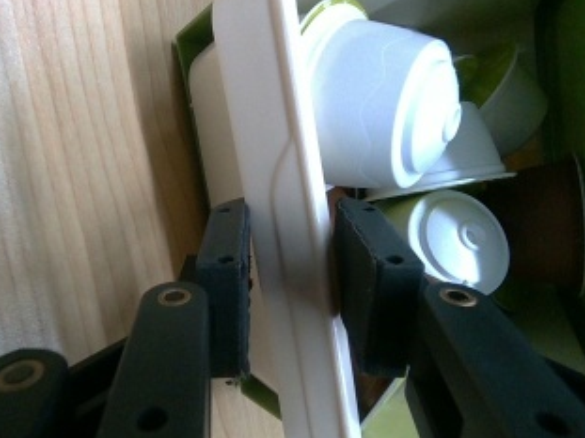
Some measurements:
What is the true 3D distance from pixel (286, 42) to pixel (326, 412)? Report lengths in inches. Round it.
about 3 in
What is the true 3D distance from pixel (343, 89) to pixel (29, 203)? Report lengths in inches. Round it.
about 3 in
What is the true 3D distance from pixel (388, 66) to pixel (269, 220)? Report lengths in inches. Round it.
about 2 in
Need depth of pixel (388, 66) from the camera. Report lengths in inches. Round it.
about 4 in
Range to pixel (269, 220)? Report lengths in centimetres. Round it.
about 9 cm
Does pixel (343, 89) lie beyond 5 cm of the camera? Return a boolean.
true
